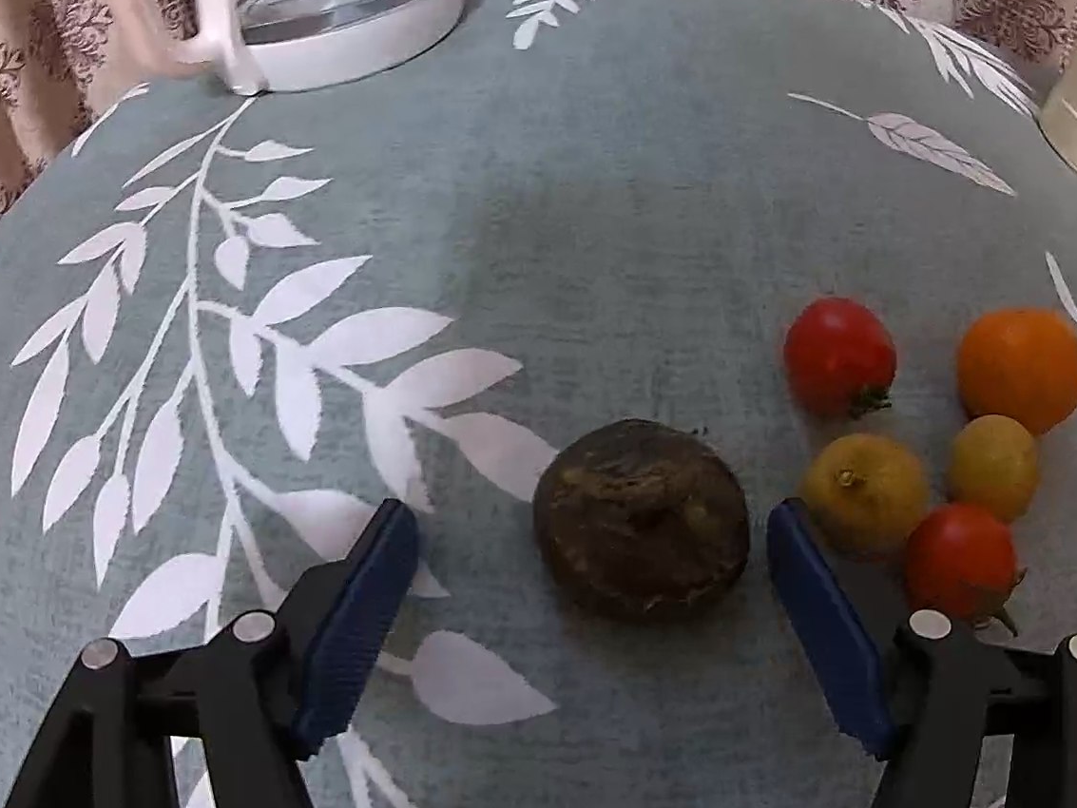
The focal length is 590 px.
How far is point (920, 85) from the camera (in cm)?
26.7
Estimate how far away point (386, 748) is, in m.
0.09
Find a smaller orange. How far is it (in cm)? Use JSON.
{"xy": [1020, 359], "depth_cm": 11.9}
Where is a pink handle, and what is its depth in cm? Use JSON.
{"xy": [180, 50], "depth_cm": 19.3}
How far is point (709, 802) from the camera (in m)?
0.09
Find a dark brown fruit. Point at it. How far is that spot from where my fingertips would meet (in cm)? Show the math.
Where the fingertips would meet: pixel (587, 510), depth ≈ 13.1 cm
Dark brown fruit: pixel (640, 514), depth ≈ 10.4 cm
Forward = object depth − fingertip depth = 10.4 − 13.1 = -2.7 cm
Right of the fingertips ≈ 1.0 cm
Down from the fingertips ≈ -0.6 cm
Distance = √(forward² + right² + down²) = √((-2.7)² + 1.0² + (-0.6)²) = 2.9 cm
